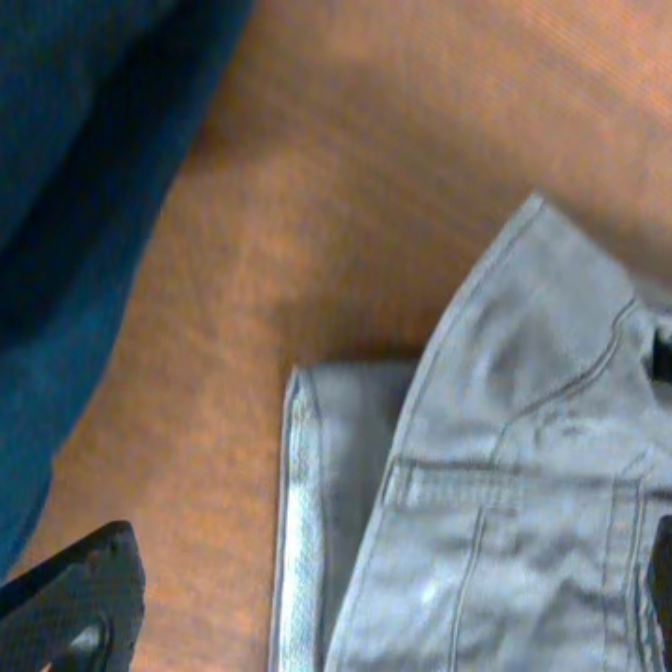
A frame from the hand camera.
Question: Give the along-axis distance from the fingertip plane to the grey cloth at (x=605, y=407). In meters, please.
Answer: 0.072 m along the approach axis.

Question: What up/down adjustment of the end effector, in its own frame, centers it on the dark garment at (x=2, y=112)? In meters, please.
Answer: The gripper should go 0.058 m up.

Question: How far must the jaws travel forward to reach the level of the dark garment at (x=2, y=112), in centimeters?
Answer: Estimated 7.0 cm.

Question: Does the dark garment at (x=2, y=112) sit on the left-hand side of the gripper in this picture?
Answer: Yep.

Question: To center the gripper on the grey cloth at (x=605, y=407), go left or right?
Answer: It's right for the grey cloth at (x=605, y=407).

